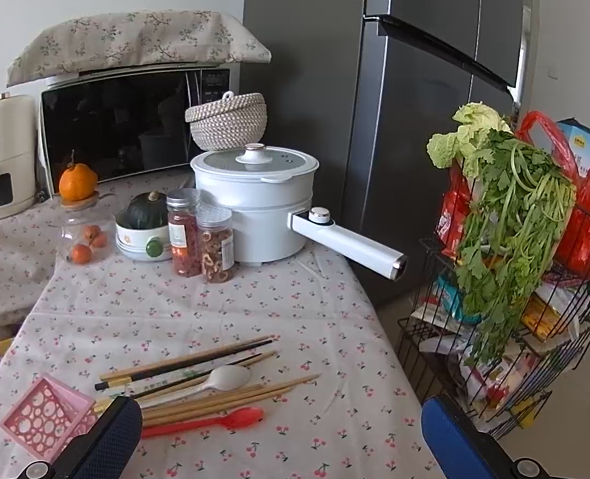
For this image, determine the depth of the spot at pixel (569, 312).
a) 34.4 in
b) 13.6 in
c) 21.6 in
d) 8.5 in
b
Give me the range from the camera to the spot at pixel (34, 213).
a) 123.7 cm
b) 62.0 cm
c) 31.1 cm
b
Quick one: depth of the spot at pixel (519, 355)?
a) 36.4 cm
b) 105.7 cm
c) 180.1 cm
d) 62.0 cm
a
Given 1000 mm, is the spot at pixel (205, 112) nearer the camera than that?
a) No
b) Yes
b
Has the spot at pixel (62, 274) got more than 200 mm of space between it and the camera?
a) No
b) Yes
b
